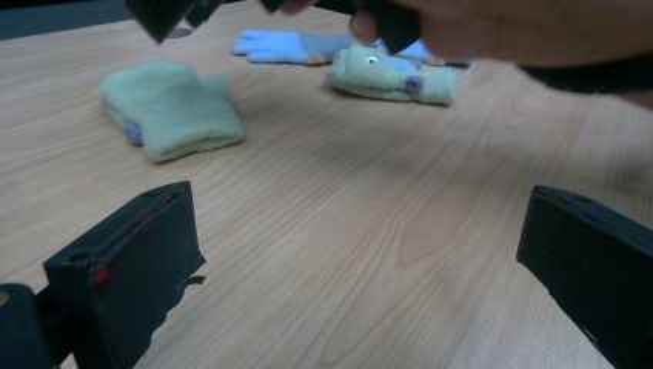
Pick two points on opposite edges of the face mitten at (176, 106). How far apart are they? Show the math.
Physical size ≈ 7.9 cm
Endpoints: (117, 124), (229, 91)
Apparent size = √((229 − 117)² + (124 − 91)²) = 117 px
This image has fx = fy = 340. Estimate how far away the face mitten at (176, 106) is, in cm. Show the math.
Depth = focal length × physical size ÷ apparent size = 340 × 7.9 ÷ 117 = 23.0 cm
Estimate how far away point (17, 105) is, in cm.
25.3
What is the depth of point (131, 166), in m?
0.202
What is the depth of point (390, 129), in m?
0.254
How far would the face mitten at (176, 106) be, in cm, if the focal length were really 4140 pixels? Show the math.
Depth = focal length × physical size ÷ apparent size = 4140 × 7.9 ÷ 117 = 279.5 cm
